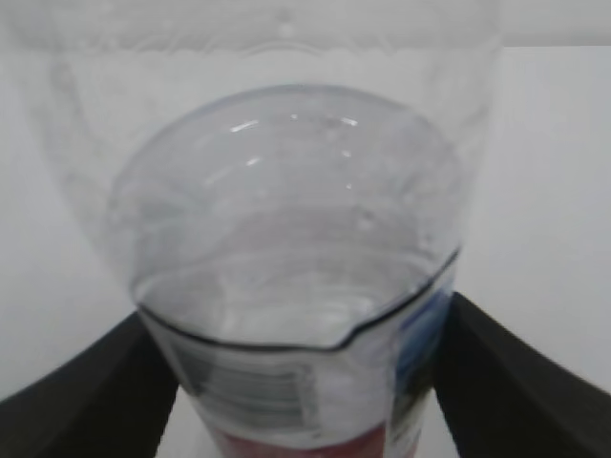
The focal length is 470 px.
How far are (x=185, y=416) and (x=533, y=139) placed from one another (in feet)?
0.77

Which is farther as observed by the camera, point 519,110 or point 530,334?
point 519,110

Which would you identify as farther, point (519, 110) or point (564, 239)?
point (519, 110)

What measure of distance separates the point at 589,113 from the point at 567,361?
0.18 metres

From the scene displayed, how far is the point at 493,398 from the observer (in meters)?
0.09

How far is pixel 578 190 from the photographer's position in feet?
0.79

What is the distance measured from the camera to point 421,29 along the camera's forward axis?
36.2 centimetres

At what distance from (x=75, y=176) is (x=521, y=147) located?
0.26 m

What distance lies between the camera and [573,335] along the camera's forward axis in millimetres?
185

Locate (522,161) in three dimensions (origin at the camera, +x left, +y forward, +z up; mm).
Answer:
(-119, 261, 28)

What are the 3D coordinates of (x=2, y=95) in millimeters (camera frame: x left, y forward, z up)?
(234, 362, 89)

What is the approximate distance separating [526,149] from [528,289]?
10.0 centimetres

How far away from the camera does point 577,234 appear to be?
0.727 ft

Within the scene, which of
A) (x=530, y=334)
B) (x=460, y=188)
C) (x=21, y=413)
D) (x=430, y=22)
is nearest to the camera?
(x=21, y=413)

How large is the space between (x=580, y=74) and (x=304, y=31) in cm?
20.0

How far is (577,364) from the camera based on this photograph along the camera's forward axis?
0.579 ft

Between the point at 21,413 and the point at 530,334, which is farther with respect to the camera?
the point at 530,334

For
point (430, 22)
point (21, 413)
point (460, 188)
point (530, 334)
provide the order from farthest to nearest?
point (430, 22)
point (460, 188)
point (530, 334)
point (21, 413)

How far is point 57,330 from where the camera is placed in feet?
0.68

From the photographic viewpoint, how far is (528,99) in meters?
0.30

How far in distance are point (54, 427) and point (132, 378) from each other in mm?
22

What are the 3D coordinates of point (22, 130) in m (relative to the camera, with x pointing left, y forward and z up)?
(0.197, 0.326, 0.056)

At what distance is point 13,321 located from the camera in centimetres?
21.1
